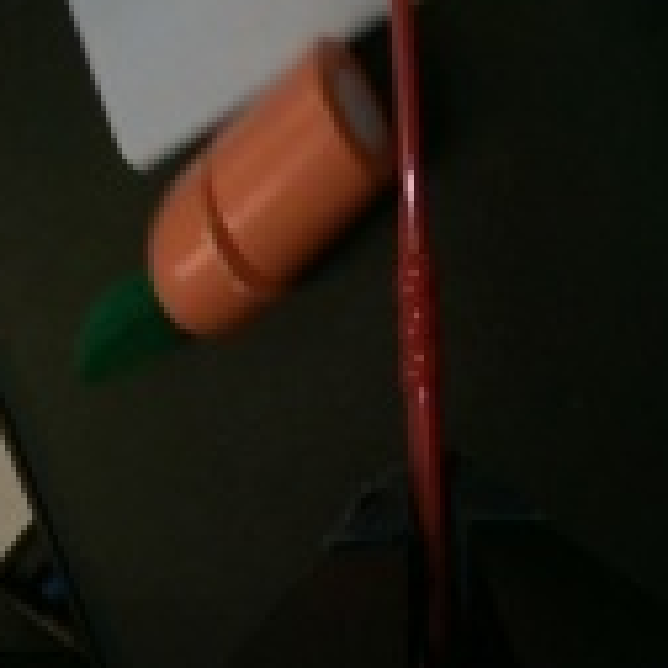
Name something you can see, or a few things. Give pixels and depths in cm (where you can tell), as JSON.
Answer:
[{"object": "red knife", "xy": [416, 299]}, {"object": "toy carrot", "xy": [257, 209], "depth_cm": 22.6}]

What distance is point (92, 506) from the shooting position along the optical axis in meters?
0.332

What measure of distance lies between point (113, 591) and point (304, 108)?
0.634ft

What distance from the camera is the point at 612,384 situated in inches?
8.50

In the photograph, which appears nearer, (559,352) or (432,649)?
(432,649)

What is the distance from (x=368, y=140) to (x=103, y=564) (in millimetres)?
192

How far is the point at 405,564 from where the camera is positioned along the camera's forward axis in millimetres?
103

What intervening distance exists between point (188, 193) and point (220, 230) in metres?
0.015

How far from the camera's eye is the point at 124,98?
10.71 inches

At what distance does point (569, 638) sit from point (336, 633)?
0.98 inches

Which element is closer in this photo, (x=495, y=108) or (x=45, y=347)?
(x=495, y=108)

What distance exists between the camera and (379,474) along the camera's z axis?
0.856 feet

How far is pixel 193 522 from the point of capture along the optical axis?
0.307 metres

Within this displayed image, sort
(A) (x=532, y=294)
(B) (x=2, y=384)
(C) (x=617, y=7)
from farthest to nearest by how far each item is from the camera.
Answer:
1. (B) (x=2, y=384)
2. (A) (x=532, y=294)
3. (C) (x=617, y=7)

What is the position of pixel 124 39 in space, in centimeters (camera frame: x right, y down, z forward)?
(-6.4, -6.8, 26.6)

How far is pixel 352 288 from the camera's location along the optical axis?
248 millimetres

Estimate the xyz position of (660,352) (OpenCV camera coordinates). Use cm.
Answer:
(8.4, 0.4, 20.8)

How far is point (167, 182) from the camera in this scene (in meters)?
0.273
